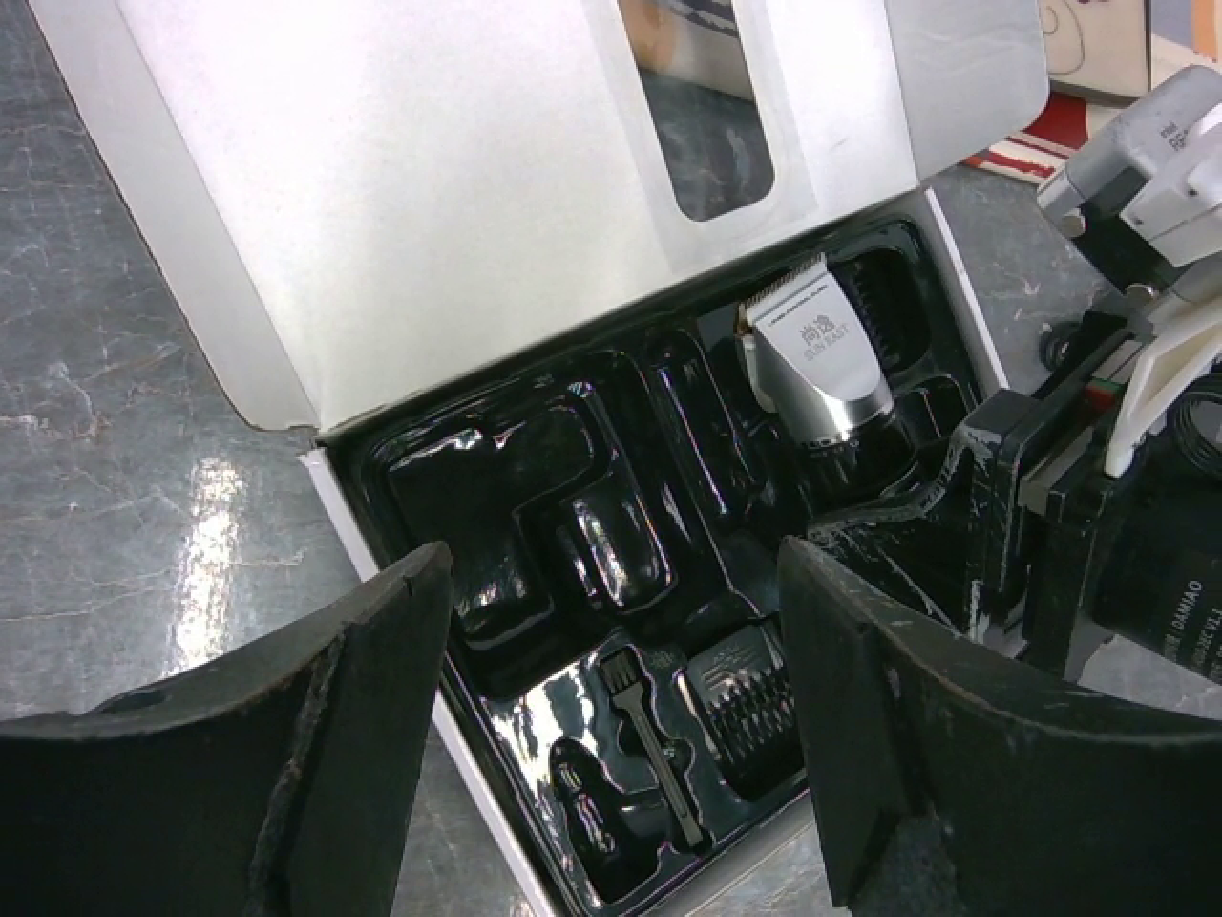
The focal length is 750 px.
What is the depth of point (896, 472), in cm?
26.6
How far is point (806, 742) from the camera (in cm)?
12.9
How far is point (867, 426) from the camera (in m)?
0.26
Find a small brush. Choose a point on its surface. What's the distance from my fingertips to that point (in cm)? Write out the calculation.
Where the fingertips would meet: at (613, 555), depth ≈ 14.9 cm
Small brush: at (621, 673), depth ≈ 26.8 cm
Forward = object depth - fingertip depth = 26.8 - 14.9 = 11.9 cm
Right of the fingertips ≈ 0.2 cm
Down from the fingertips ≈ 5.7 cm
Distance = sqrt(forward^2 + right^2 + down^2) = sqrt(11.9^2 + 0.2^2 + 5.7^2) = 13.2 cm
